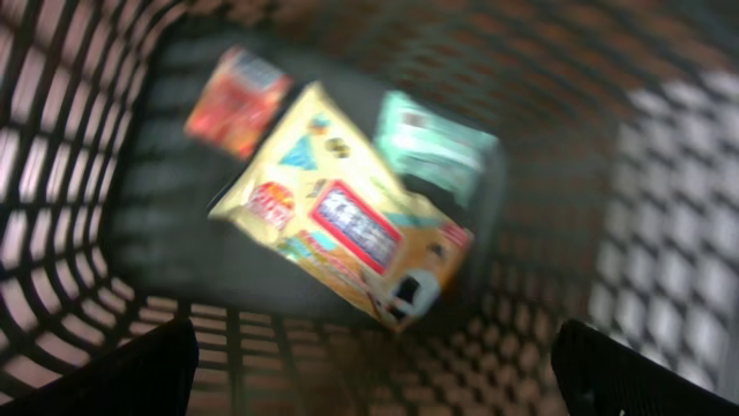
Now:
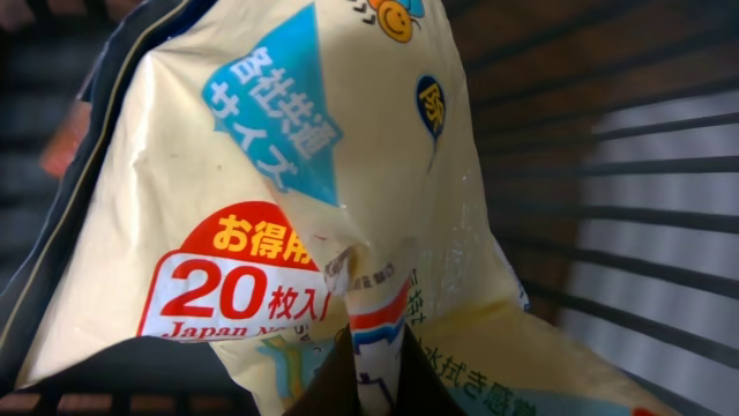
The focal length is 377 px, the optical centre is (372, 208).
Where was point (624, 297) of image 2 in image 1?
[654, 223]
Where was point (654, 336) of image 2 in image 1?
[682, 250]
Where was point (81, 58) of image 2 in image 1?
[210, 49]
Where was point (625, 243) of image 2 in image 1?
[652, 178]
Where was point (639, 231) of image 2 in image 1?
[664, 166]
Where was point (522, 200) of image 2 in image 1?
[560, 158]
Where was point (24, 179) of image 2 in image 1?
[170, 140]
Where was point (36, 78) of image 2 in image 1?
[181, 64]
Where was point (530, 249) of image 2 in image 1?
[569, 198]
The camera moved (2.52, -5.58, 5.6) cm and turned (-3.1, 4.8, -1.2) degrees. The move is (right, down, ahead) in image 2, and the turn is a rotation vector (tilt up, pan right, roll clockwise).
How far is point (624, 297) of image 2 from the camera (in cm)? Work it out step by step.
In image 1: (654, 223)
Lens distortion: small
Without the rotation = (654, 223) rotated by (3.1, -4.8, 1.2) degrees = (607, 208)
Shift in y = 208 − 297 = -89 px
Pixels from centre = 208 − 208 = 0 px
Depth = (focal length × move down − pixels from centre × move ahead) ÷ shift = (377 × (-5.58) − 0 × 5.6) ÷ (-89) = (-2103.66 − 0) ÷ (-89) = -2103.66 ÷ (-89) = 23.6 cm
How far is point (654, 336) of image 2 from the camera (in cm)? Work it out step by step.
In image 1: (682, 250)
Lens distortion: small
Without the rotation = (682, 250) rotated by (3.1, -4.8, 1.2) degrees = (630, 233)
Shift in y = 233 − 336 = -103 px
Pixels from centre = 233 − 208 = 25 px
Depth = (focal length × move down − pixels from centre × move ahead) ÷ shift = (377 × (-5.58) − 25 × 5.6) ÷ (-103) = (-2103.66 − 140) ÷ (-103) = -2243.66 ÷ (-103) = 21.8 cm
